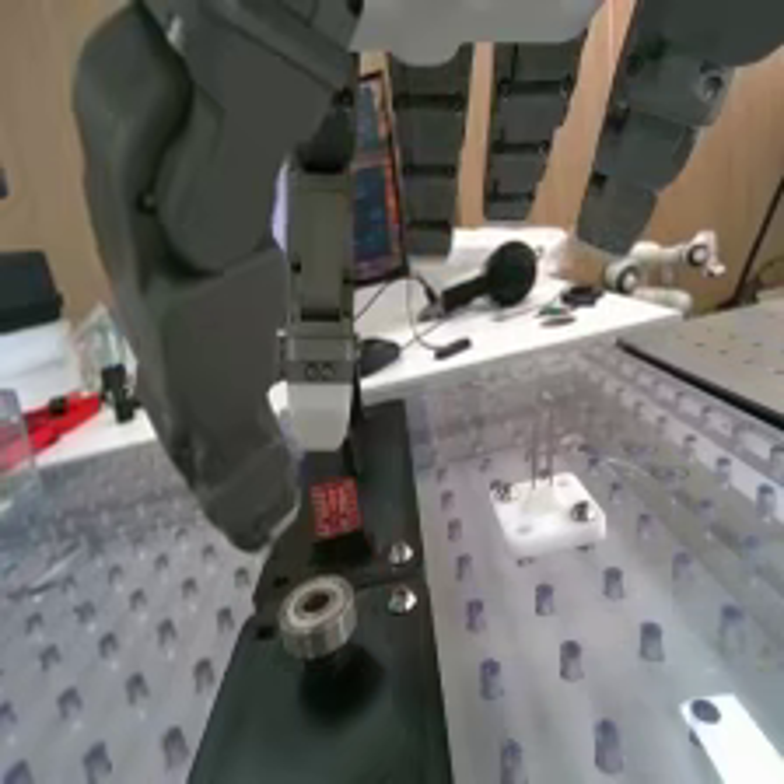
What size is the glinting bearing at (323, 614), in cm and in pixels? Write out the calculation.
Physical size ≈ 2.2 cm
Endpoints: (282, 629), (355, 604)
Size in pixels = sqrt((355 - 282)^2 + (629 - 604)^2) = 77 px
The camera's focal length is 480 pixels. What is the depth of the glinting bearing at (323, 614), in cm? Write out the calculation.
Distance from the camera = focal length * physical size / size in pixels = 480 * 2.2 / 77 = 13.7 cm
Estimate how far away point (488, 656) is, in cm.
15.0
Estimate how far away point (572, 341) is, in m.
0.699
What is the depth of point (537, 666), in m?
0.143
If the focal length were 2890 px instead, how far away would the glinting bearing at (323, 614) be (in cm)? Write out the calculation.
Distance from the camera = focal length * physical size / size in pixels = 2890 * 2.2 / 77 = 82.6 cm
